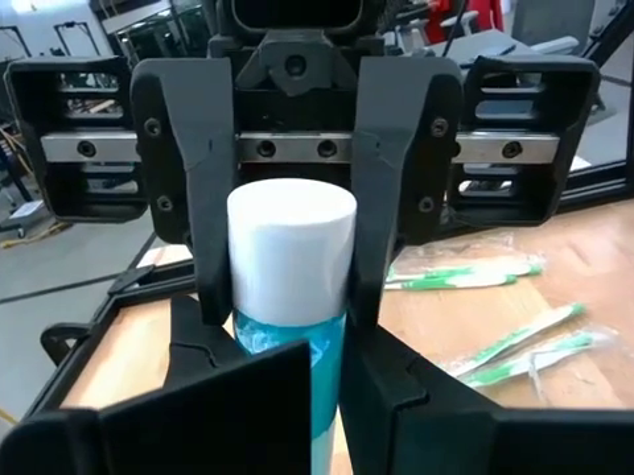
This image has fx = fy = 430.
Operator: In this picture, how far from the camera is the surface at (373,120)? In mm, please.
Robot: Maybe 126 mm.
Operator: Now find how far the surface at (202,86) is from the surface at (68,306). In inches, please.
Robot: Roughly 109.3 in in a straight line.
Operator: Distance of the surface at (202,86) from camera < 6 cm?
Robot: No
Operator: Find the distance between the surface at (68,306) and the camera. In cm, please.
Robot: 244.4 cm.
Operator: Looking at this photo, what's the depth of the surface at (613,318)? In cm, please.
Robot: Maybe 39.4 cm.
